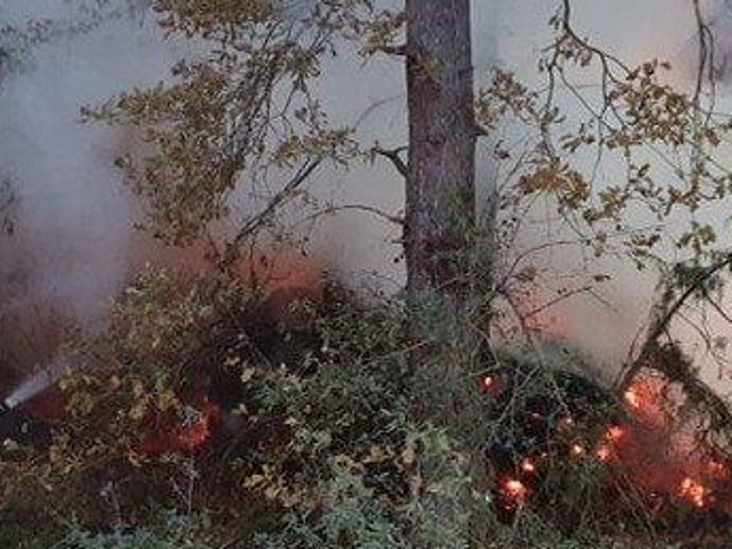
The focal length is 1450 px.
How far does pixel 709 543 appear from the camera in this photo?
9846 mm

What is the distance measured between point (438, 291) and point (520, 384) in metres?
0.78

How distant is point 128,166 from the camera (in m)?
9.75

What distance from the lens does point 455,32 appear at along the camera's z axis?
375 inches

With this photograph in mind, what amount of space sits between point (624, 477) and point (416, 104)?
3.01m

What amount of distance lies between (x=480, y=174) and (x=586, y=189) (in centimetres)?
233

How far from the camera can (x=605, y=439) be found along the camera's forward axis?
32.9 ft

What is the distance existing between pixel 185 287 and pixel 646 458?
374cm

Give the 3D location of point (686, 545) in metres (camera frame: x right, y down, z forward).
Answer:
(2.15, 1.82, 9.71)

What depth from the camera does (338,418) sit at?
8510 millimetres

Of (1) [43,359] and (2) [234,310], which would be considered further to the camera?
(1) [43,359]

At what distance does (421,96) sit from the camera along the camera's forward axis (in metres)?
9.56

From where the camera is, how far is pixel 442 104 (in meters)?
9.53

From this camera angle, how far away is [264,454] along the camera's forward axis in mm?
9184

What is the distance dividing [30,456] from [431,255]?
300 cm

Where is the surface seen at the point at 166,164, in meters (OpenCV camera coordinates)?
(-1.33, -0.73, 9.66)

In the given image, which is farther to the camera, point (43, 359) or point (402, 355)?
point (43, 359)

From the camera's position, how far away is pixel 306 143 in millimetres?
9606

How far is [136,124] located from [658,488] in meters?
4.59

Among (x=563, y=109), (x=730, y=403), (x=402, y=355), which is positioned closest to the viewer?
(x=402, y=355)

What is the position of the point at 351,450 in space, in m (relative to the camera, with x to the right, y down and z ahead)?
(-0.09, 1.06, 8.64)

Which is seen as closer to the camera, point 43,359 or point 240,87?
point 240,87

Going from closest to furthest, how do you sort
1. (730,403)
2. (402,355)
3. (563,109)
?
(402,355) < (730,403) < (563,109)
